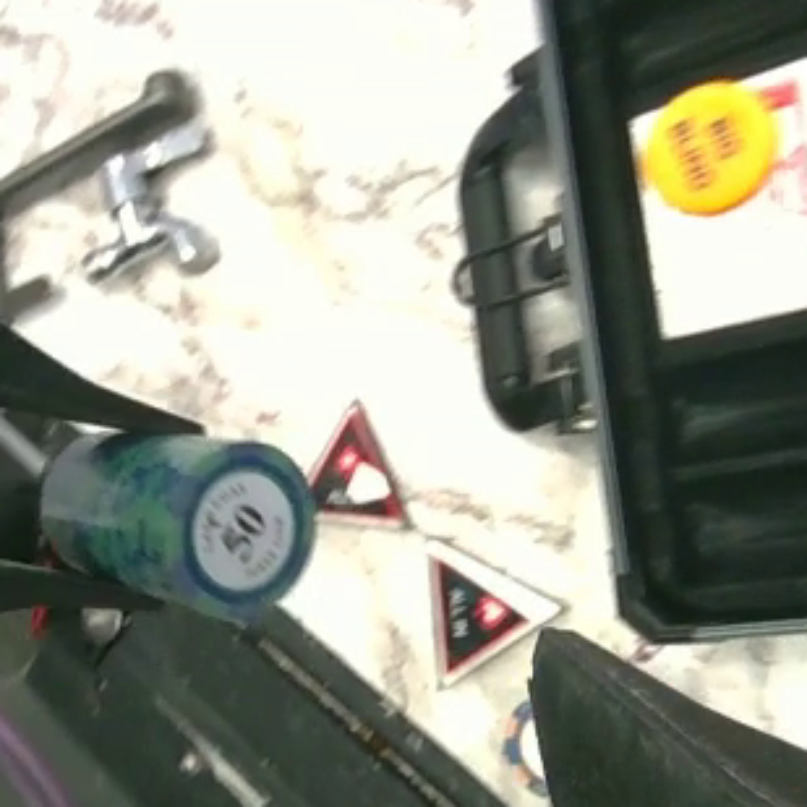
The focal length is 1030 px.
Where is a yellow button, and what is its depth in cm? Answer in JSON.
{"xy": [711, 150], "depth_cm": 38.3}
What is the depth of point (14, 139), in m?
0.661
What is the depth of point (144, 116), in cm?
56.6
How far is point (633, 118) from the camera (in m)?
0.403
